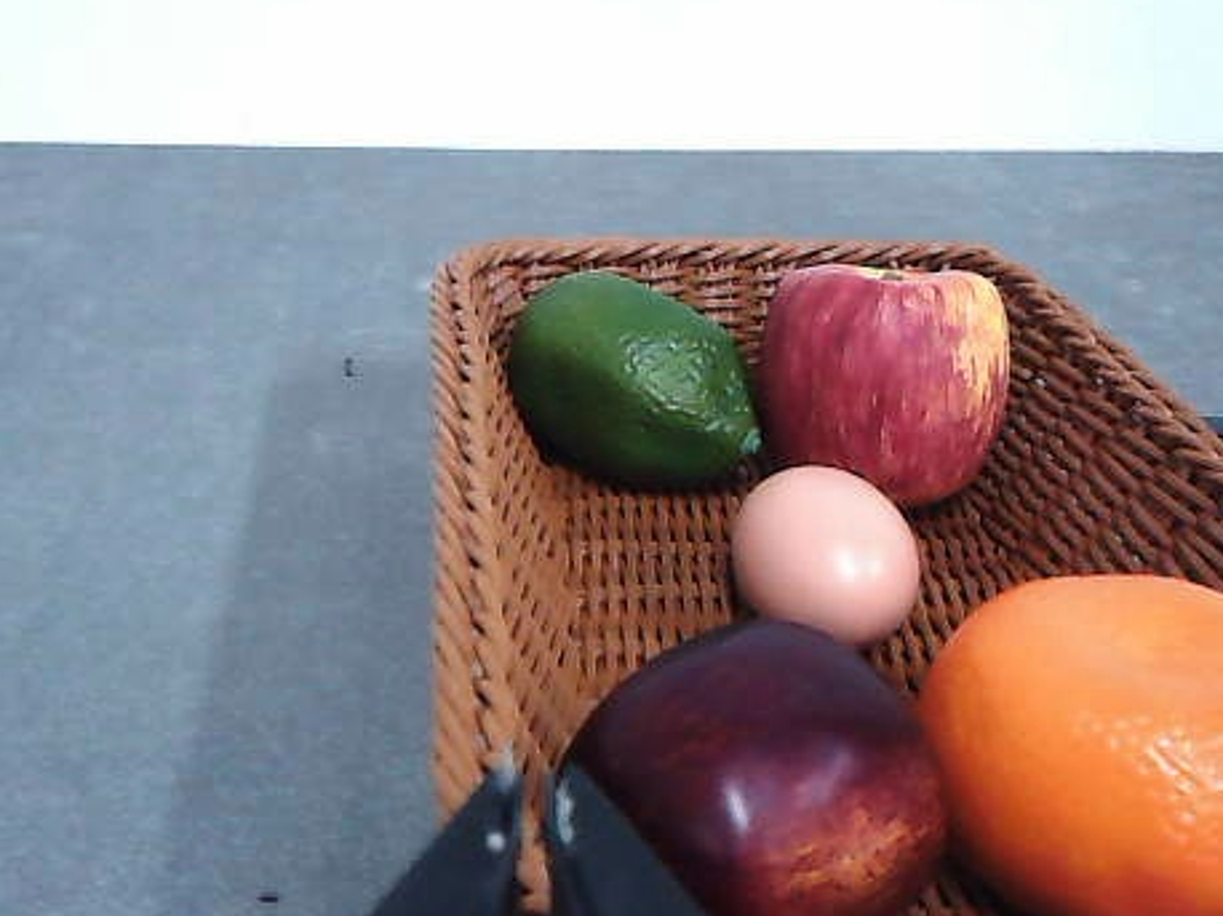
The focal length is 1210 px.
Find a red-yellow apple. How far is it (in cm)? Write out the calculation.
Position in the image: (887, 377)
Endpoints: (760, 381), (1008, 393)
Span in pixels = sqrt((1008 - 760)^2 + (393 - 381)^2) = 248 px
Actual span ≈ 6.8 cm
Distance = focal length * actual span / span in pixels = 1210 * 6.8 / 248 = 33.2 cm
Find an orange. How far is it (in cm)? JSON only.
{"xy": [1144, 751], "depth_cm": 20.4}
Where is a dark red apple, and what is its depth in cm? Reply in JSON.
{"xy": [775, 773], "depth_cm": 19.6}
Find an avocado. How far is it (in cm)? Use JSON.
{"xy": [634, 377], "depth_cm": 34.5}
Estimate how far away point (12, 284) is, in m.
0.52
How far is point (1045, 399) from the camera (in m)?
0.36
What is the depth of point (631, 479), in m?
0.36
